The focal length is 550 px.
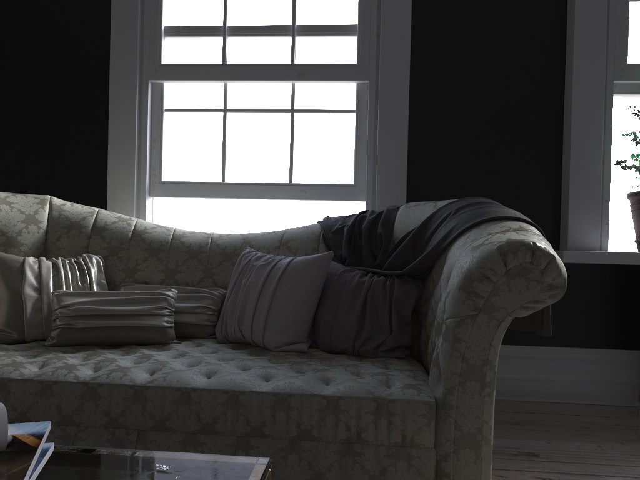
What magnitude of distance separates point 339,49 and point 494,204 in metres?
1.61

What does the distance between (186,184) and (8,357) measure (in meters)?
1.64

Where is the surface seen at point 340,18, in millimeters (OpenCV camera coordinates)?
(123, -1411, 3360)

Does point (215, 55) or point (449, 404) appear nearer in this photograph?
point (449, 404)

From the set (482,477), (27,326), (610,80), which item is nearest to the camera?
(482,477)

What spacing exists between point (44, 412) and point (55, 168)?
2179 mm

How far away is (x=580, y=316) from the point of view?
3338 mm

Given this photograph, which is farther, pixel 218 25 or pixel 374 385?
pixel 218 25

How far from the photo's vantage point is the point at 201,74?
3.41 metres

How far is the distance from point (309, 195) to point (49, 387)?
1921 millimetres

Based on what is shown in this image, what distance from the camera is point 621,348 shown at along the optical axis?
10.9 feet

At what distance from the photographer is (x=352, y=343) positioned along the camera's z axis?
7.51 ft

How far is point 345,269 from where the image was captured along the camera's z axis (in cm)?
250

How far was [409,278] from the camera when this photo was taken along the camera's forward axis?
2.36 meters

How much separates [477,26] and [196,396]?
276cm

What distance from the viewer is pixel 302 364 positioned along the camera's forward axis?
212 centimetres

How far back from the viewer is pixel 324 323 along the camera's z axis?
2390 mm

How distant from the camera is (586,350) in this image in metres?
3.33

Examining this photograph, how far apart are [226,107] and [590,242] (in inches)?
91.6

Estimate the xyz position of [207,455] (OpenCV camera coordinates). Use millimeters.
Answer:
(-182, 331, 897)

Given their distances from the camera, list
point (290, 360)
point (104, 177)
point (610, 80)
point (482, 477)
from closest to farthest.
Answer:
point (482, 477), point (290, 360), point (610, 80), point (104, 177)

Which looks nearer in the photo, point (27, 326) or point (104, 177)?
point (27, 326)

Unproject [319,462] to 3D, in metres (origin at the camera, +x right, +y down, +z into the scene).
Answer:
(0.00, 0.69, 1.79)
